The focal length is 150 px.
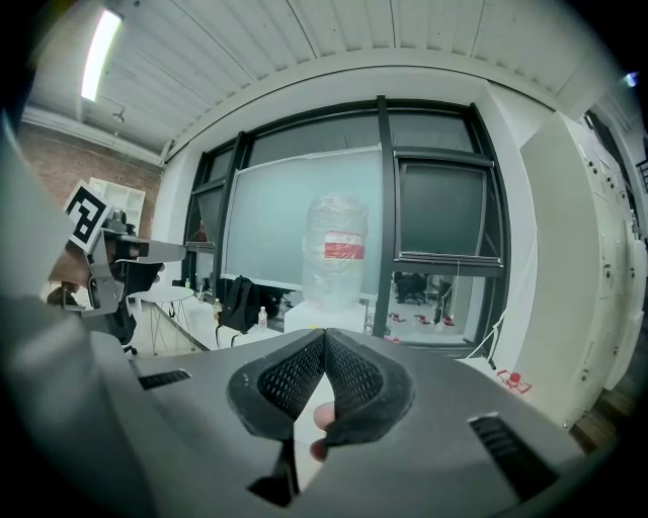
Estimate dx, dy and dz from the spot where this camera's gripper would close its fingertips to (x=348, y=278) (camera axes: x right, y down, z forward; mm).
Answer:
(93, 40, 451)

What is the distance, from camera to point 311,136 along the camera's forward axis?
52.83 inches

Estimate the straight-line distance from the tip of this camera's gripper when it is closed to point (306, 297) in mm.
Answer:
514

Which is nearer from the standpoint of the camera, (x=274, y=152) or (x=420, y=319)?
(x=420, y=319)

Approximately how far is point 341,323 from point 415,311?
2.772ft

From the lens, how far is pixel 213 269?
1490mm

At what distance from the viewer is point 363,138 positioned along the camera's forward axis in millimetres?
1173

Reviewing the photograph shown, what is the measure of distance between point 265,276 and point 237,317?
0.444 m

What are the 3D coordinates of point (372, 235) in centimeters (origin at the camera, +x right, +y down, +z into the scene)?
(33.9, -13.4, 108.6)

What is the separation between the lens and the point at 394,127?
107.5 centimetres

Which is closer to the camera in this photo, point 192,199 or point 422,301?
point 422,301

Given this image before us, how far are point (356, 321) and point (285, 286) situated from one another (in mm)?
919

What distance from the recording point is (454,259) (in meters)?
0.847

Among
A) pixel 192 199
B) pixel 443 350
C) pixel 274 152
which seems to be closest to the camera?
pixel 443 350

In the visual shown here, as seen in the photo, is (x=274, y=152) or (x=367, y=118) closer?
(x=367, y=118)

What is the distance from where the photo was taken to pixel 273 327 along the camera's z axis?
4.088ft

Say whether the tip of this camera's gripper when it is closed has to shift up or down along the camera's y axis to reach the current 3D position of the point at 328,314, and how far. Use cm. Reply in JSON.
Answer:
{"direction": "down", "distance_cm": 17.4}

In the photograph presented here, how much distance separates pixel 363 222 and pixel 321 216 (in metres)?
0.166

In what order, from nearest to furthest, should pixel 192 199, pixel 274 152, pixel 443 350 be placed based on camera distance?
pixel 443 350, pixel 274 152, pixel 192 199

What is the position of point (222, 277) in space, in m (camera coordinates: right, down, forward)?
(-1.165, 0.273, 1.528)

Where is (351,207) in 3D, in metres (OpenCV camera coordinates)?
(0.095, -0.166, 0.540)

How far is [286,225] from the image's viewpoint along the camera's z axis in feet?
4.336

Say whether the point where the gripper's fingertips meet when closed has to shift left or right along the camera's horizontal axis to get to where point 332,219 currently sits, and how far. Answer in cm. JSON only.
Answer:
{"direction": "right", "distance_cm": 3.2}

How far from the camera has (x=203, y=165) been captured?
1.861 meters

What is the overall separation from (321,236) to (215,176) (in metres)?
2.285

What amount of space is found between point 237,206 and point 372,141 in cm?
152.5

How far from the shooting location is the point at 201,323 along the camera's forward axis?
1172mm
